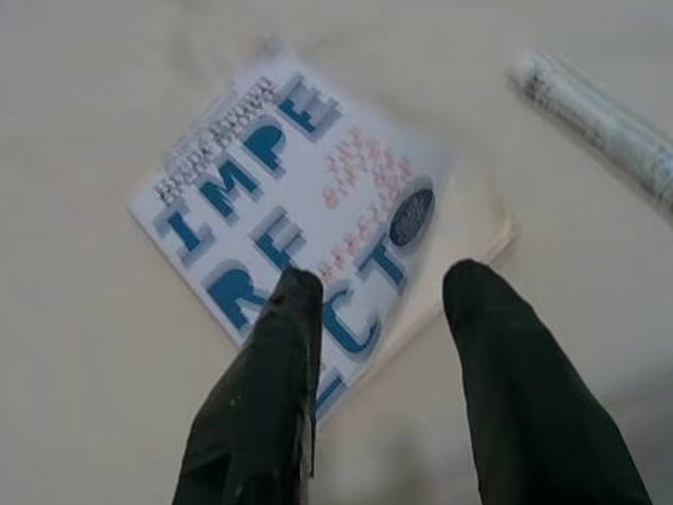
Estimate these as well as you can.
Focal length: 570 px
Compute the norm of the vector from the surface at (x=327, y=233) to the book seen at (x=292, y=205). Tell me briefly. About 1.2 inches.
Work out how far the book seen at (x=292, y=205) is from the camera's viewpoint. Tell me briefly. Roughly 12.4 inches from the viewpoint.
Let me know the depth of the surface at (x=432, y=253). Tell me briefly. 11.0 inches.
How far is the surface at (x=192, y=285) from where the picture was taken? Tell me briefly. 12.5 inches.
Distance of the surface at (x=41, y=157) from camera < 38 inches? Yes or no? yes
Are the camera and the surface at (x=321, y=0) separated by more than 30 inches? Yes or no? no
